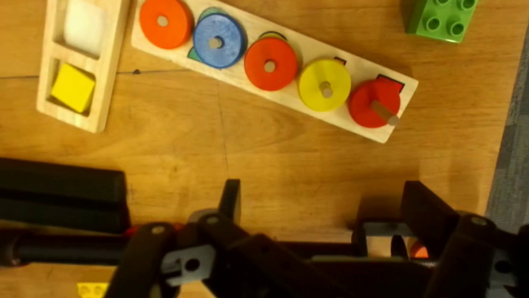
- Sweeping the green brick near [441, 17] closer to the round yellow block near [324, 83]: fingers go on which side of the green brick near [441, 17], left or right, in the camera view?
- Right
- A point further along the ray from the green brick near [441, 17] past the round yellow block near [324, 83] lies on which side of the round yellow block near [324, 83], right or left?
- Left
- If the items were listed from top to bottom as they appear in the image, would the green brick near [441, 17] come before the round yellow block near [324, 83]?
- Yes
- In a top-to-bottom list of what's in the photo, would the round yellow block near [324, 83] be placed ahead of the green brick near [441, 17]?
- No
